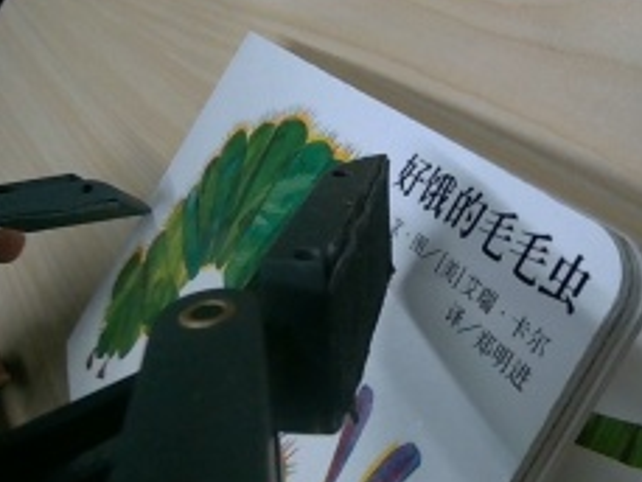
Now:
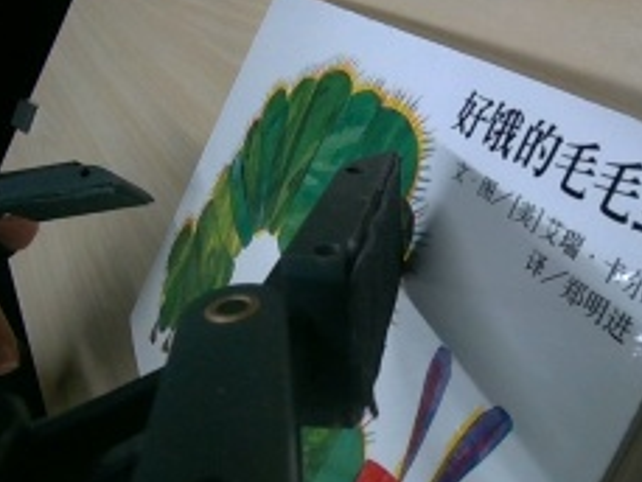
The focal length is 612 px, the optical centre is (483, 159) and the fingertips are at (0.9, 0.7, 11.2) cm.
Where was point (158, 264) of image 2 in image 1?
[102, 291]
